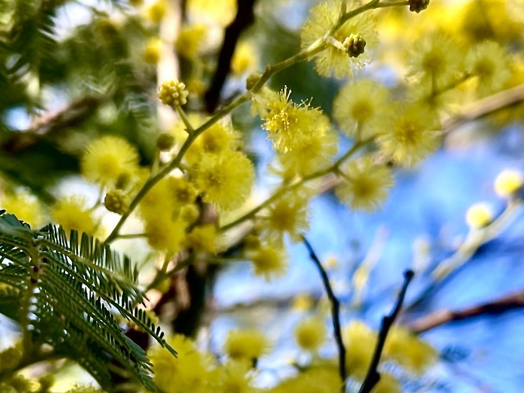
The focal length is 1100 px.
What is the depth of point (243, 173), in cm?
18.0
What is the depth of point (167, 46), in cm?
27.3
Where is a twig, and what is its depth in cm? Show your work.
Location: (333, 308)
Edges: (305, 236), (344, 382)
Span in pixels = √((344 - 305)² + (382 - 236)²) = 151 px
Real span ≈ 2.5 cm
Depth = focal length · real span / span in pixels = 1100 · 2.5 / 151 = 18.2 cm
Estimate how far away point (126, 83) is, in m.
0.235
